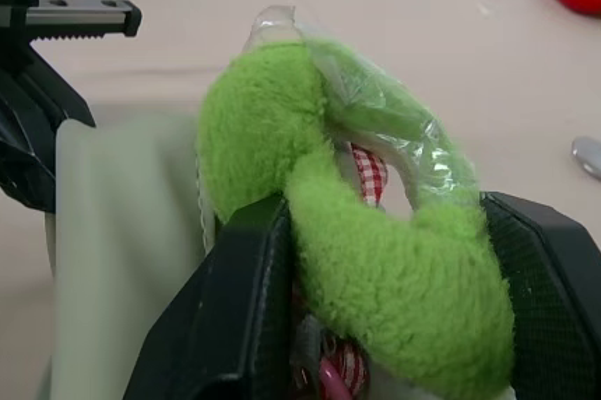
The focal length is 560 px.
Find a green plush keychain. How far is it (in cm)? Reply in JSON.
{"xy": [414, 287], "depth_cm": 7.2}
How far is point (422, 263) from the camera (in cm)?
7.3
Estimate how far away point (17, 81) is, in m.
0.156
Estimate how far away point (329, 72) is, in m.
0.095
